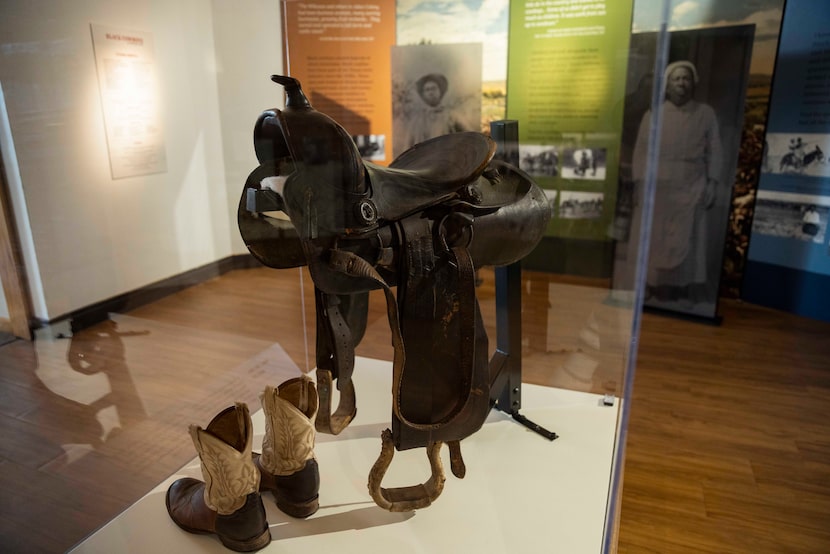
> Compute the real length of the brown leather cowboy boot at (223, 485).
approximately 0.9 feet
